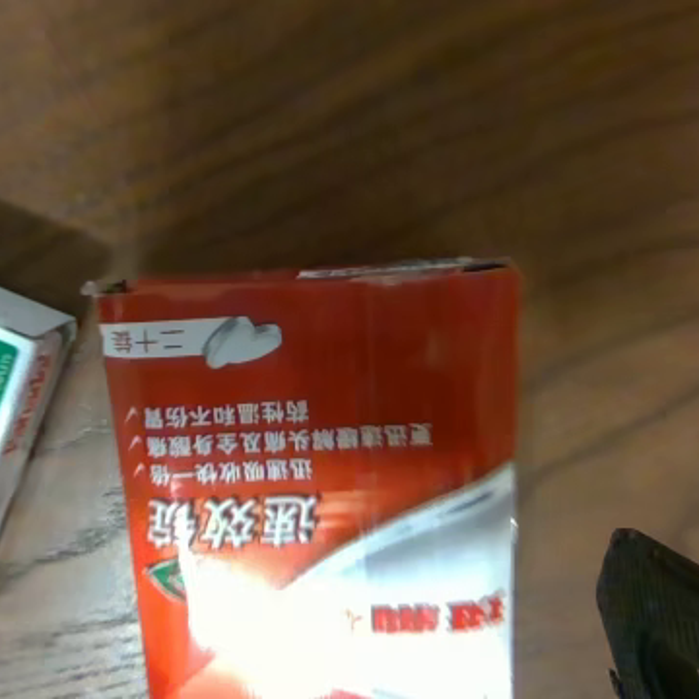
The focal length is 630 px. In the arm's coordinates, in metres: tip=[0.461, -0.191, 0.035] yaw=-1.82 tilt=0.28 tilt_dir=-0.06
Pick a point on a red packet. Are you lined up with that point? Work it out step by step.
Red packet: at (313, 387)
Spot straight below the gripper: (290, 545)
Error right in the picture ≈ 0.004 m
Error up in the picture ≈ 0.028 m
Picture right, in the arm's axes = (cos(yaw), sin(yaw)) = (cos(-1.82), sin(-1.82)) = (-0.247, -0.969)
Picture up, in the arm's axes = (-sin(yaw), cos(yaw)) = (0.969, -0.247)
Move = error right · picture right + error up · picture up = 0.004 · (-0.247, -0.969) + 0.028 · (0.969, -0.247) = (0.026, -0.011) m
Goal = tip + move = (0.461, -0.191) + (0.026, -0.011) = (0.487, -0.202) m
Length of the move = √(0.026² + (-0.011)²) = 0.028 m
Lined up (within 0.02 m)? 0.028 ≥ 0.02, so no
